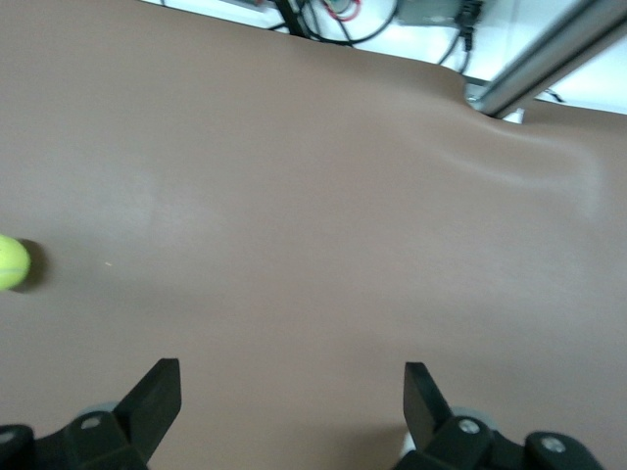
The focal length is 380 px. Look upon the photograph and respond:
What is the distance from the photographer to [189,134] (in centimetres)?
50.1

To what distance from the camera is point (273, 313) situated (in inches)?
19.42

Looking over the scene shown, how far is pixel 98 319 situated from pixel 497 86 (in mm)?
578

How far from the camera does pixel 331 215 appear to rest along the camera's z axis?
19.77 inches

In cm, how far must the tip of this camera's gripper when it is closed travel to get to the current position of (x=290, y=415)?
36.4

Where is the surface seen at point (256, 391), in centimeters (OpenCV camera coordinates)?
(-7.8, 19.6, 48.8)

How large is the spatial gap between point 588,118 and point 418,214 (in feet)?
0.899

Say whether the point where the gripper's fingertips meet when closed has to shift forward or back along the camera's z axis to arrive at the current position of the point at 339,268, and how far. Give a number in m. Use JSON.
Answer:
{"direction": "forward", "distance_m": 0.335}

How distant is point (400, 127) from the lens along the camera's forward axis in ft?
1.675

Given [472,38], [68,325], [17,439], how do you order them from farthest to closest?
[472,38] → [68,325] → [17,439]

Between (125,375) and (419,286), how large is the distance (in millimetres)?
397

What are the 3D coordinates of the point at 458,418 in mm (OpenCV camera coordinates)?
(41, 53, 111)

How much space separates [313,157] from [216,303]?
0.230 metres

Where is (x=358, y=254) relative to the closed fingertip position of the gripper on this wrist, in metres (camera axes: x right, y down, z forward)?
(0.065, -0.043, 0.337)

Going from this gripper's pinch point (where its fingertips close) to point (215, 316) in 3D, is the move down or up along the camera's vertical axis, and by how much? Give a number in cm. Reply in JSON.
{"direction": "down", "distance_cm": 3.8}

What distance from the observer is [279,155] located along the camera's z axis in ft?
1.652

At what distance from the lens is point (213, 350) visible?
1.602ft

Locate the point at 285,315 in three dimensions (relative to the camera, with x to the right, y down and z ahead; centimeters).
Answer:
(-4.0, 9.9, 49.4)

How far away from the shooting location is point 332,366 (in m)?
0.492

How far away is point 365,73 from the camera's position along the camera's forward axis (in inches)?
20.18

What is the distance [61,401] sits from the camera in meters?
0.478

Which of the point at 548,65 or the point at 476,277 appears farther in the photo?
the point at 476,277

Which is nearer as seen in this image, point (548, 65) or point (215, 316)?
point (548, 65)

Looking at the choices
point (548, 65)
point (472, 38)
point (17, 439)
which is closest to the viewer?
point (17, 439)

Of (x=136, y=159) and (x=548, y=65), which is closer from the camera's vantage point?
(x=548, y=65)

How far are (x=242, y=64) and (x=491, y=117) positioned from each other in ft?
1.132

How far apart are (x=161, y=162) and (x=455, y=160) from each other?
39.2 cm
